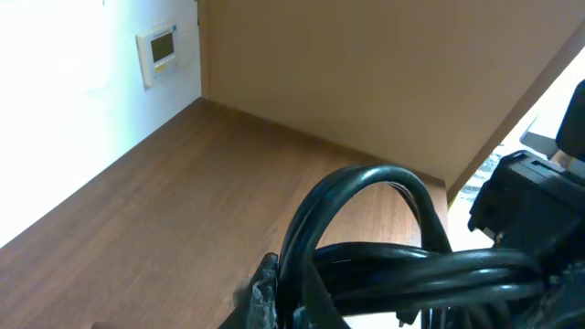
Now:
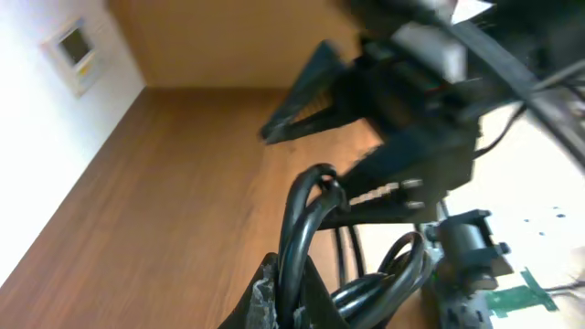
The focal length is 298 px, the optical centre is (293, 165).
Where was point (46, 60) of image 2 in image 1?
[135, 51]
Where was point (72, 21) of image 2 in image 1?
[169, 25]
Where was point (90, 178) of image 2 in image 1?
[126, 165]
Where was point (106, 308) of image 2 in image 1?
[98, 300]
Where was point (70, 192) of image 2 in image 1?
[103, 171]
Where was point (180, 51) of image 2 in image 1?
[247, 77]
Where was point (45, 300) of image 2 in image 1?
[44, 270]
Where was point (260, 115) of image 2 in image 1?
[300, 159]
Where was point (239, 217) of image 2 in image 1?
[253, 252]
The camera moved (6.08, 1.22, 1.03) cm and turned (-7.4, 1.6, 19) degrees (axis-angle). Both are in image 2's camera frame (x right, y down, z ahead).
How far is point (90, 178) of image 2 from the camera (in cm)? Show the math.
Match in image 1: (126, 165)
Lens distortion: small
Corrected for the turn = (126, 165) rotated by (7.4, -1.6, -19) degrees = (119, 183)
Parallax in x = 119 - 90 = 29 px
Pixels from centre = 119 - 293 = -174 px
Depth = (focal length × move right - pixels from centre × move ahead) / parallax = (298 × 6.08 - (-174) × 1.03) / 29 = (1811.84 - (-179.22)) / 29 = 1991.06 / 29 = 68.7 cm
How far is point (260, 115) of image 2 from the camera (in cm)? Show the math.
Match in image 1: (300, 159)
Lens distortion: small
Corrected for the turn = (300, 159) rotated by (7.4, -1.6, -19) degrees = (283, 120)
Parallax in x = 283 - 260 = 23 px
Pixels from centre = 283 - 293 = -10 px
Depth = (focal length × move right - pixels from centre × move ahead) / parallax = (298 × 6.08 - (-10) × 1.03) / 23 = (1811.84 - (-10.3)) / 23 = 1822.14 / 23 = 79.2 cm
